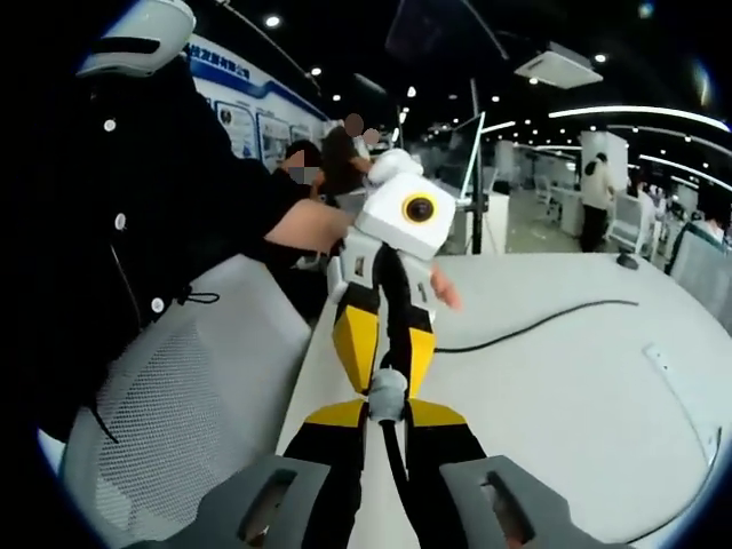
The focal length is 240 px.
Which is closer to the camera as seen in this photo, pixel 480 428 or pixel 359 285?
pixel 359 285

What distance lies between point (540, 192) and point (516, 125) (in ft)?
5.492

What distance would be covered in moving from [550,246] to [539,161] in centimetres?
262.9

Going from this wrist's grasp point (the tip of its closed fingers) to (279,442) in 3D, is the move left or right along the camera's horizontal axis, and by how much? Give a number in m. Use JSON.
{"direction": "left", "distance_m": 0.111}

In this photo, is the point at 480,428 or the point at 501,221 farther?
the point at 501,221

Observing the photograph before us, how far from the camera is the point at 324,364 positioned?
0.325 meters

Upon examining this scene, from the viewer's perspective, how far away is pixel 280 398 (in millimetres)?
286

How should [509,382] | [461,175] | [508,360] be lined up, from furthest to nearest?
1. [461,175]
2. [508,360]
3. [509,382]

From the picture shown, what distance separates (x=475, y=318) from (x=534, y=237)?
10.812 ft

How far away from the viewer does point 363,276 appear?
17.2cm

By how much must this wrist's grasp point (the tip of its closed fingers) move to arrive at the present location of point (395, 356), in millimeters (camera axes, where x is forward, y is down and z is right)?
(33, -14, 9)

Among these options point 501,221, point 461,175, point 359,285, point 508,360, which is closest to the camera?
point 359,285

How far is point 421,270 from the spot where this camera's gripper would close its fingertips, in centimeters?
11.7

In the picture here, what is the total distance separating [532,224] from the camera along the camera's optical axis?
3.375 meters

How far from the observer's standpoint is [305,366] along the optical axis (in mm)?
323

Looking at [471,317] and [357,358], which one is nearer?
[357,358]

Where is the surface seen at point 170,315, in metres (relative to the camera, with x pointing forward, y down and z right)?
(0.207, 0.035, -0.238)

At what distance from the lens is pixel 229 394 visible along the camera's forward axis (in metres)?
0.223

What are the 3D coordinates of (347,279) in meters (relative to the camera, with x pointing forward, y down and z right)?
(0.164, -0.004, -0.019)

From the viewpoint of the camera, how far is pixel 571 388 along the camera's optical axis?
21.8 centimetres

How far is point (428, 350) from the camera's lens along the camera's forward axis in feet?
0.518

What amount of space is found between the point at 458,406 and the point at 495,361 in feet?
0.307

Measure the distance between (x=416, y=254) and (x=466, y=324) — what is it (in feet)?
0.715

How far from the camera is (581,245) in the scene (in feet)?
8.203

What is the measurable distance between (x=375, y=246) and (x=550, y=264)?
1.926ft

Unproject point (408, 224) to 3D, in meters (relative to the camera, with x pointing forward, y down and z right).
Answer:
(0.191, -0.048, 0.027)

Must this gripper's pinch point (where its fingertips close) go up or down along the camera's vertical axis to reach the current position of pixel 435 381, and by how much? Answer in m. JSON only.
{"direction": "down", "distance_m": 0.059}
